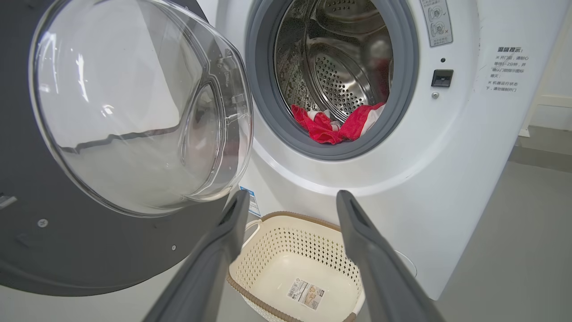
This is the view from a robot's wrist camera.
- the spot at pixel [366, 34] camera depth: 625 millimeters
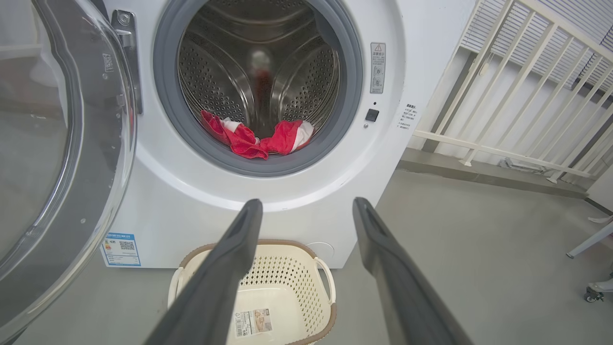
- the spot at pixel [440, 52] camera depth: 393 millimeters
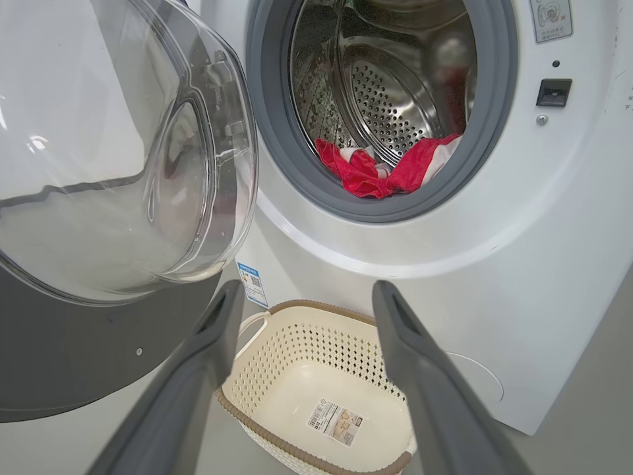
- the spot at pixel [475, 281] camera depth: 398 millimeters
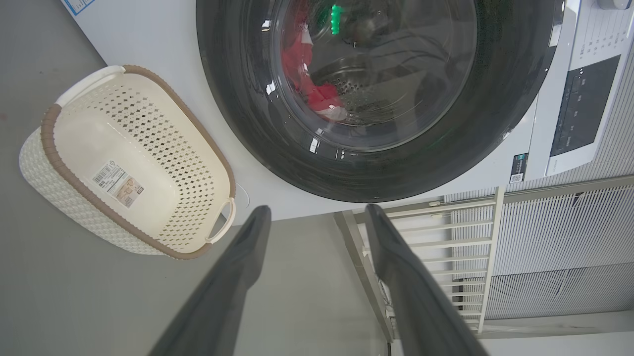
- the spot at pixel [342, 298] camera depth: 1621 millimeters
